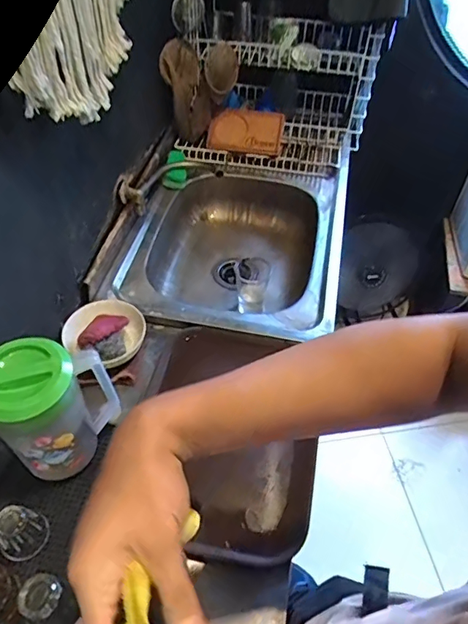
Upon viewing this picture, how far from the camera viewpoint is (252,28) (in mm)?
1322

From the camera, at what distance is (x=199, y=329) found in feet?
3.077

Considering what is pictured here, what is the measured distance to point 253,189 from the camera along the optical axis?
1.373m

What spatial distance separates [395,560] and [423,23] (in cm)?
152.5

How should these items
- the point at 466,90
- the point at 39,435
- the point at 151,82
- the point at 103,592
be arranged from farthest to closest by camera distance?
the point at 466,90 > the point at 151,82 > the point at 39,435 > the point at 103,592

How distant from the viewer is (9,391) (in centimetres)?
61.8

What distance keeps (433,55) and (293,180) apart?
0.523m

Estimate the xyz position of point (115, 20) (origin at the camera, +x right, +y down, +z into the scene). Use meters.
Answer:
(-0.185, -0.455, 0.769)

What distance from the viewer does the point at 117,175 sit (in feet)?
3.419

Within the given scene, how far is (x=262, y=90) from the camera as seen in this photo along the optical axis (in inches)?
57.29

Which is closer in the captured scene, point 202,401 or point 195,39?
point 202,401

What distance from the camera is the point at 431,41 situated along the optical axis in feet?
4.446

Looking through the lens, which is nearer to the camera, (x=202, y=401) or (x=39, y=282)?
(x=202, y=401)

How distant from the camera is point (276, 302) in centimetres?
120.7

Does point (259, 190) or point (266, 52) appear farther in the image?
point (259, 190)

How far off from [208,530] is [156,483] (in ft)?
1.464

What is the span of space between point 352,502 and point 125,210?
43.14 inches

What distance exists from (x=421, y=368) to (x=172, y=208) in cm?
97.8

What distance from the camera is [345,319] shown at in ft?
5.966

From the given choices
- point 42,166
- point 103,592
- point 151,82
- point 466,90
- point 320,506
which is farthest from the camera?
point 320,506

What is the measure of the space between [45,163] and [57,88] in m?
0.148

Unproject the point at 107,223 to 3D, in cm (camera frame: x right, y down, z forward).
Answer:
(-26.3, -18.3, 102.4)

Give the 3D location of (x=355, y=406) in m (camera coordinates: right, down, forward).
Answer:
(0.091, 0.070, 0.367)
